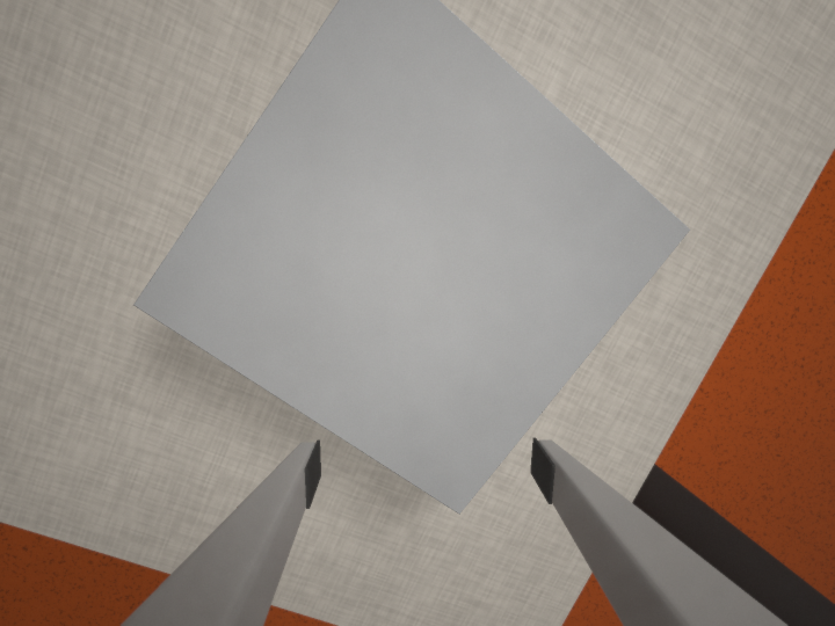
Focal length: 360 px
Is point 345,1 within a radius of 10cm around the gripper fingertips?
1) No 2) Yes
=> 1
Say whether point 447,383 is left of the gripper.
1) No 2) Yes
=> 1
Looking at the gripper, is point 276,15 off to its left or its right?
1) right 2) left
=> 2
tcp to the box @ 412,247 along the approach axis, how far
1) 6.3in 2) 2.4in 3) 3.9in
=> 2
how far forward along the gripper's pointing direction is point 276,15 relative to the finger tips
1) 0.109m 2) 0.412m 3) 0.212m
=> 1
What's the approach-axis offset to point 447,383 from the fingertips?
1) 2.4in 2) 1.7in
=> 1
